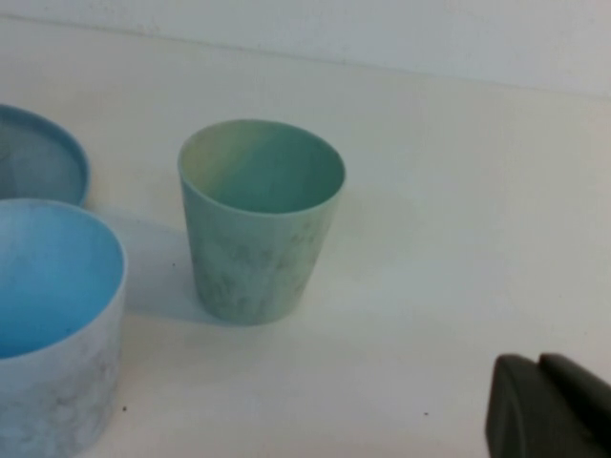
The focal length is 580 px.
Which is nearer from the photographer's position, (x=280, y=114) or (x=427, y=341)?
(x=427, y=341)

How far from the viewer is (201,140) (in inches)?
11.20

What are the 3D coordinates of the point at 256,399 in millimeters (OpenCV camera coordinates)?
(-23, 78, 285)

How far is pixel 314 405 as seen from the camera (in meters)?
0.288

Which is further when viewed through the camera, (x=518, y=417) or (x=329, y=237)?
(x=329, y=237)

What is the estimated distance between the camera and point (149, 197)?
1.256 feet

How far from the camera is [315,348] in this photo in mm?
313

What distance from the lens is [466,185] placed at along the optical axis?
452mm

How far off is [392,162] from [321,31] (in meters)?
0.180

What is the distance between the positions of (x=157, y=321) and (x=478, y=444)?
17.6cm

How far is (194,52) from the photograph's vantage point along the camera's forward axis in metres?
0.546

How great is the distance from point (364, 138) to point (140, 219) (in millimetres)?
203

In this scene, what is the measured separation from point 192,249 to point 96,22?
36.3cm

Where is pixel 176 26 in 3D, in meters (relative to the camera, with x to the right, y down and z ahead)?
(-0.121, -0.205, 0.555)

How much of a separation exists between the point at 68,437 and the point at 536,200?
368mm

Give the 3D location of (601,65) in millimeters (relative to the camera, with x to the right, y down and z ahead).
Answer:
(300, -177, 586)

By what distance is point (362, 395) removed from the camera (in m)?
0.297

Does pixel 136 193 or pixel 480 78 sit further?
pixel 480 78

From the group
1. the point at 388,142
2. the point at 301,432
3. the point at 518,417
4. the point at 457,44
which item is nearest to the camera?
the point at 518,417

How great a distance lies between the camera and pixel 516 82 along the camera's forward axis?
1.962 ft

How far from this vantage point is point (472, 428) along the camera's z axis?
0.968 ft

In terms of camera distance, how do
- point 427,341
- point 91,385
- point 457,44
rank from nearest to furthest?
1. point 91,385
2. point 427,341
3. point 457,44

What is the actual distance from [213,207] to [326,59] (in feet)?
1.222
